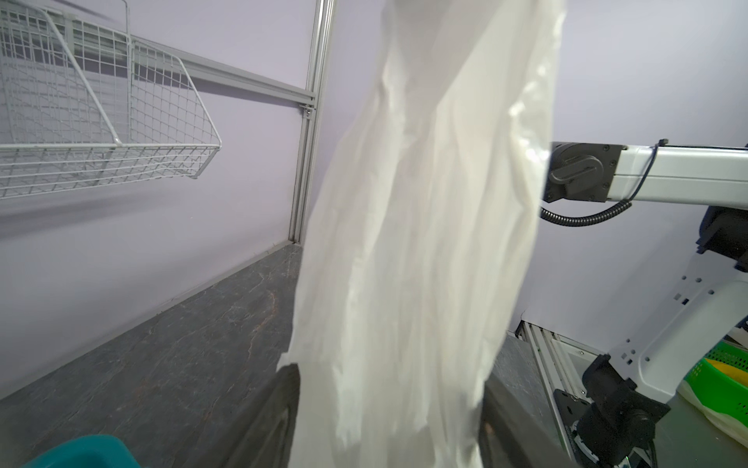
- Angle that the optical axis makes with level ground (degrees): 21
